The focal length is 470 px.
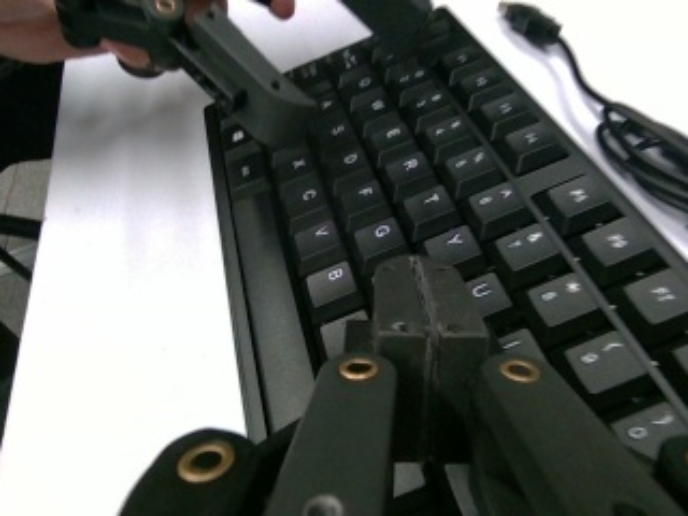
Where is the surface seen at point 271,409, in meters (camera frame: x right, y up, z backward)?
(-0.019, -0.041, -0.128)

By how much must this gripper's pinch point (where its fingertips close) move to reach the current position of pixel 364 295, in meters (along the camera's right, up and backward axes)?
(-0.007, -0.005, -0.033)

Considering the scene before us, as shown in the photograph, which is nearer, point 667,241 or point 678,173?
point 667,241

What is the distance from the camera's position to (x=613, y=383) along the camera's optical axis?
106 mm

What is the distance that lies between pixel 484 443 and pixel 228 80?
0.119 meters

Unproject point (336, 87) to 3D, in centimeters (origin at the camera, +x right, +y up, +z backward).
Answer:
(-0.3, 7.6, -20.9)

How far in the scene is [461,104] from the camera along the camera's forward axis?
0.599 feet

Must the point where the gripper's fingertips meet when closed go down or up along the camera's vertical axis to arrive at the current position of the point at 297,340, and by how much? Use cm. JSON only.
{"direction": "down", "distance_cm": 1.8}

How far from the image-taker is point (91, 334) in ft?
0.604

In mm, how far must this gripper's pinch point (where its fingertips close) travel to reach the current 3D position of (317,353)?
41

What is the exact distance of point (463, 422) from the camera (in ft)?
0.237

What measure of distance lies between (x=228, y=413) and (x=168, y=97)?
194mm

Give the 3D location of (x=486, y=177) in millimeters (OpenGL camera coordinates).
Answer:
(48, 27, -153)

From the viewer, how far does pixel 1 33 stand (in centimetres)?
20.2

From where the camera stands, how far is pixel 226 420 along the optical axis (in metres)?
0.148

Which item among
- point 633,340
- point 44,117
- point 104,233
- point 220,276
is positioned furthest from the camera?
point 44,117

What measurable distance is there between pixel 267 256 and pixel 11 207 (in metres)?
1.543

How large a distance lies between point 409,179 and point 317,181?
35 mm

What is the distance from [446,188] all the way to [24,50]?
19.4cm

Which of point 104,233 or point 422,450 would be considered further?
point 104,233

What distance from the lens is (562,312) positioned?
0.390 ft

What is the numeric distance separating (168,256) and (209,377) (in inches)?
2.44

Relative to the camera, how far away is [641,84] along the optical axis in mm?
187

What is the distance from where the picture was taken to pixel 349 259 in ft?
0.514

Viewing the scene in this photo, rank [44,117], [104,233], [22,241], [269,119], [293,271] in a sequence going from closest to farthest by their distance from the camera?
1. [269,119]
2. [293,271]
3. [104,233]
4. [44,117]
5. [22,241]

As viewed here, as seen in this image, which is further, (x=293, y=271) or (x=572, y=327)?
(x=293, y=271)

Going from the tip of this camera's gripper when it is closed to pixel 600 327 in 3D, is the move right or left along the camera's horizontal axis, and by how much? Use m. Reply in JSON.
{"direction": "right", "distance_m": 0.052}
